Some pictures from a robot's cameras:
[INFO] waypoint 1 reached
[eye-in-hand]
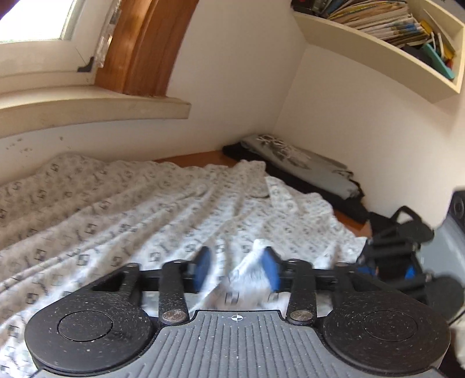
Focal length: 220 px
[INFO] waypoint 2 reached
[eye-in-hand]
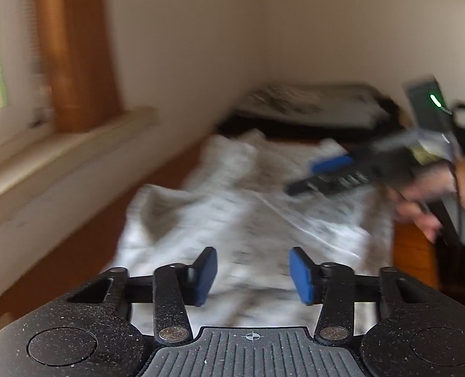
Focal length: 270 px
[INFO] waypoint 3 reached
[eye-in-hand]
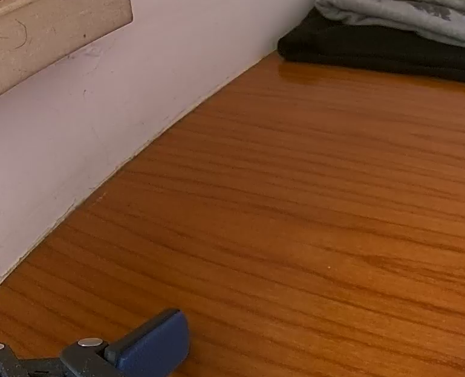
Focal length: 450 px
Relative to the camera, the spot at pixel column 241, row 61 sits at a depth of 34.9 cm.
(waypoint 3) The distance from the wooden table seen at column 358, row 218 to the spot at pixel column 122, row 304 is 11.1 cm.
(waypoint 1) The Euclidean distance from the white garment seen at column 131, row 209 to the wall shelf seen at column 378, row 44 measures 68.5 cm.
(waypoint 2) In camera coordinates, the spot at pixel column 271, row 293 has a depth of 20.3 cm.
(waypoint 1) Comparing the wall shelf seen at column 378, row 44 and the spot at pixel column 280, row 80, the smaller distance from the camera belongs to the wall shelf seen at column 378, row 44.
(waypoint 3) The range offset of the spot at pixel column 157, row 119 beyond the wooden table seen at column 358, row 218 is 7.8 cm.
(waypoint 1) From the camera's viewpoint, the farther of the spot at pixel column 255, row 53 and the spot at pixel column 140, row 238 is the spot at pixel column 255, row 53.
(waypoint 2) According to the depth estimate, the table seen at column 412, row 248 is 23.5 cm from the camera.
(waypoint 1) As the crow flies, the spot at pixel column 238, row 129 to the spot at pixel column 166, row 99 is 31.0 cm.
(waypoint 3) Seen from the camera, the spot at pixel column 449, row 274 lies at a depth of 16.3 cm.
